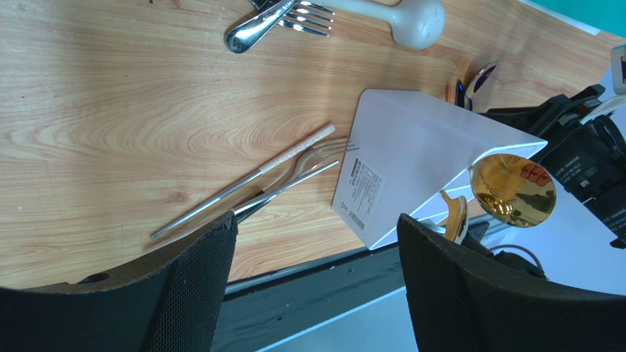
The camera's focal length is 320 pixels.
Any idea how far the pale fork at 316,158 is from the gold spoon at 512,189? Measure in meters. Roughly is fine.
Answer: 0.16
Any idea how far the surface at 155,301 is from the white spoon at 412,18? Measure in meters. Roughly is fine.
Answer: 0.28
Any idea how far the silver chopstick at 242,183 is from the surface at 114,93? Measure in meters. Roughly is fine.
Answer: 0.12
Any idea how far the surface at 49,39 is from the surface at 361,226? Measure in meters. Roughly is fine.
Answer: 0.27
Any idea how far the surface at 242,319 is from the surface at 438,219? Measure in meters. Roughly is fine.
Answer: 0.26
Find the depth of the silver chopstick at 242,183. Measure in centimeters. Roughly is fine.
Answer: 28
